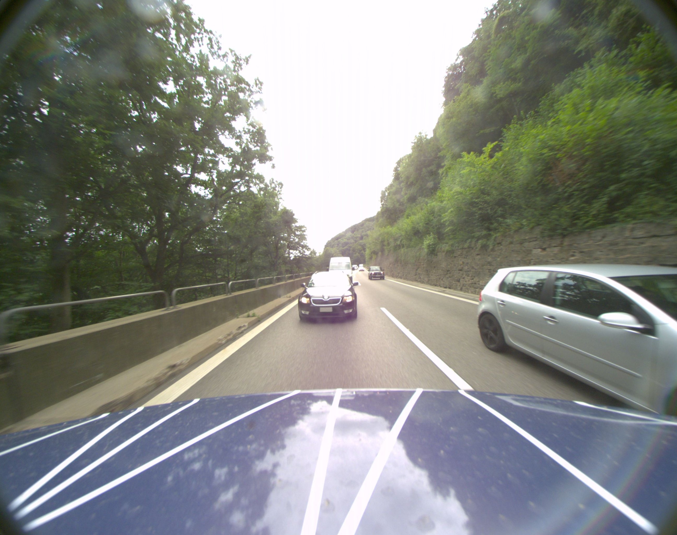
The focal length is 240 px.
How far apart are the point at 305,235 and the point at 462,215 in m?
47.3

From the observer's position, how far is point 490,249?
10.5m

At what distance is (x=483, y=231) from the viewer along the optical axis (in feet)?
37.0

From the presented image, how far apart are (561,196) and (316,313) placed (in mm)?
8126

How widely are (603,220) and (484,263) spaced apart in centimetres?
485

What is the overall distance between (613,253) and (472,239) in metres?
6.74

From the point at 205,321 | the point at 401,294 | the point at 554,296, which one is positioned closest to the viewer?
the point at 554,296

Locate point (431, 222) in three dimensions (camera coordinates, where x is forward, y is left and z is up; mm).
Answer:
(17318, -6673, 3474)

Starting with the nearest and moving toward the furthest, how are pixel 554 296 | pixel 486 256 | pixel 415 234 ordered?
pixel 554 296, pixel 486 256, pixel 415 234

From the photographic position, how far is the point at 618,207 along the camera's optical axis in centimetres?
698

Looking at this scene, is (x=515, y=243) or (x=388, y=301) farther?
(x=388, y=301)

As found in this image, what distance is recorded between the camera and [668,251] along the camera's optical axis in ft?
15.4

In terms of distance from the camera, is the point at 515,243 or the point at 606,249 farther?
the point at 515,243

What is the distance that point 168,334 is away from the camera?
4.46 meters

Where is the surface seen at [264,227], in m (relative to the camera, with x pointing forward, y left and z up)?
(25.82, 8.15, 4.63)

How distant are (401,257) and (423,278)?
9182 mm

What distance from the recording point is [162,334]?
14.1ft

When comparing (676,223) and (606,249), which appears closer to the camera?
(676,223)

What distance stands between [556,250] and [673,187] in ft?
8.40

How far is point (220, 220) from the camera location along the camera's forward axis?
21637 mm

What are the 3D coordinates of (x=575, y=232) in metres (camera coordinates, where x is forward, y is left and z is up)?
(6.71, -6.67, 1.05)

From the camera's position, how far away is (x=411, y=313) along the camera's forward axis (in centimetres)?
824

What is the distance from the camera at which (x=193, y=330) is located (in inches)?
204
